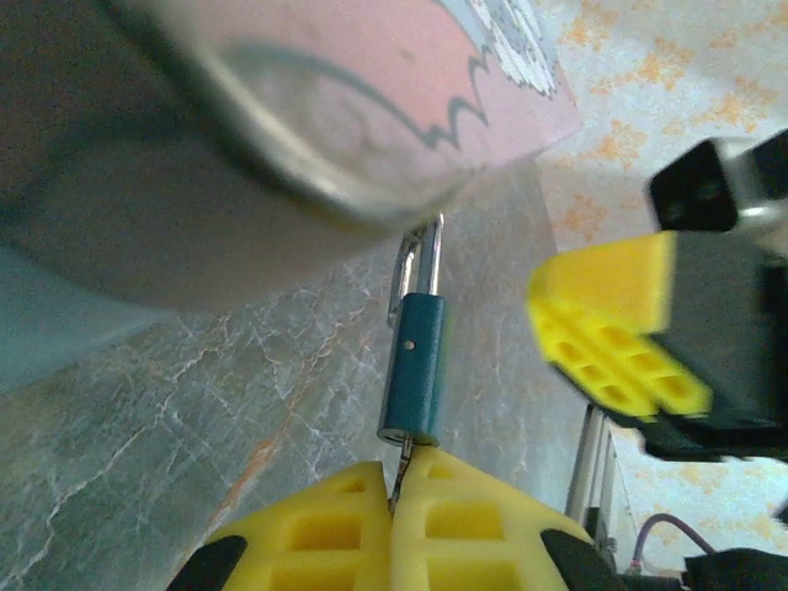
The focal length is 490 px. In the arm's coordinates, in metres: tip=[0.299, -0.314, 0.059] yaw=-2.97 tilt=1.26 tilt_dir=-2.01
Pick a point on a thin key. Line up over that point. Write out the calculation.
Thin key: at (403, 457)
Spot straight below the gripper: (220, 485)
Gap right in the image ≈ -0.005 m, after correcting for the viewing angle (in raw pixels, the point is right of the landing spot)
Gap up in the image ≈ 0.003 m
Image right, in the arm's axes = (cos(yaw), sin(yaw)) = (cos(-2.97), sin(-2.97)) = (-0.985, -0.171)
Image up, in the arm's axes = (-sin(yaw), cos(yaw)) = (0.171, -0.985)
Move = gap right × image right + gap up × image up = -0.005 × (-0.985, -0.171) + 0.003 × (0.171, -0.985) = (0.005, -0.002) m
Goal = tip + move = (0.299, -0.314) + (0.005, -0.002) = (0.304, -0.316) m
Distance to move = √(0.005² + (-0.002)²) = 0.005 m
Lined up before the move (within 0.02 m)? 0.005 < 0.02, so yes
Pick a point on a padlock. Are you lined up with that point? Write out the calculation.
Padlock: at (411, 363)
Spot straight below the gripper: (220, 485)
Gap right in the image ≈ -0.014 m, after correcting for the viewing angle (in raw pixels, the point is right of the landing spot)
Gap up in the image ≈ 0.017 m
Image right, in the arm's axes = (cos(yaw), sin(yaw)) = (cos(-2.97), sin(-2.97)) = (-0.985, -0.171)
Image up, in the arm's axes = (-sin(yaw), cos(yaw)) = (0.171, -0.985)
Move = gap right × image right + gap up × image up = -0.014 × (-0.985, -0.171) + 0.017 × (0.171, -0.985) = (0.017, -0.014) m
Goal = tip + move = (0.299, -0.314) + (0.017, -0.014) = (0.316, -0.328) m
Distance to move = √(0.017² + (-0.014)²) = 0.022 m
Lined up (within 0.02 m)? 0.022 ≥ 0.02, so no
